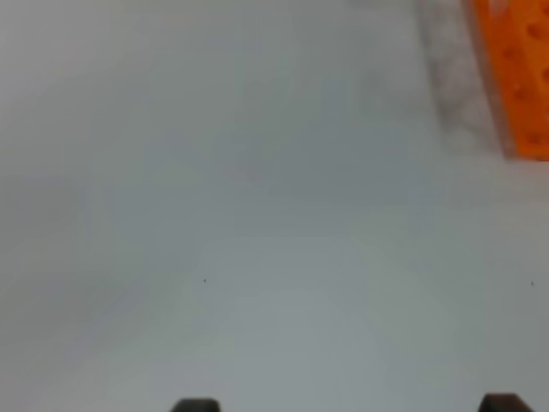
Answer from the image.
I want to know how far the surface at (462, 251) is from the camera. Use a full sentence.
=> The surface at (462, 251) has a depth from the camera of 44.3 cm.
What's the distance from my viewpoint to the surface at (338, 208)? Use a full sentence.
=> Relative to the camera, the surface at (338, 208) sits at a depth of 46.0 cm.
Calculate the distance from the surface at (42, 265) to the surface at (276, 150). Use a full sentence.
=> In the real scene, the surface at (42, 265) and the surface at (276, 150) are separated by 14.7 cm, point to point.
